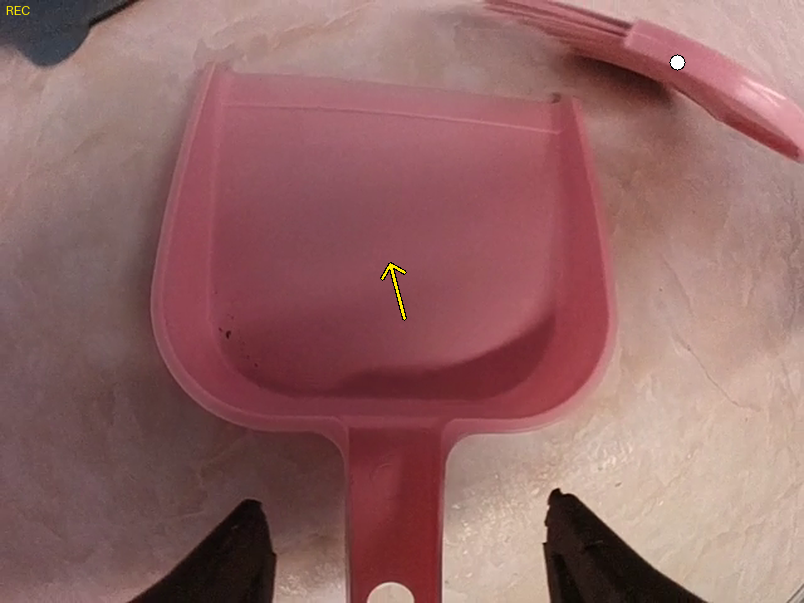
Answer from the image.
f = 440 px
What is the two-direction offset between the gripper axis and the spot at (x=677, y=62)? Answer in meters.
0.076 m to the right; 0.106 m up.
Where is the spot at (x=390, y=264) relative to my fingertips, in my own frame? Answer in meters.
0.005 m to the left; 0.033 m up; 0.077 m forward.
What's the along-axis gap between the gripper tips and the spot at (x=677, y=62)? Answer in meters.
0.053 m.
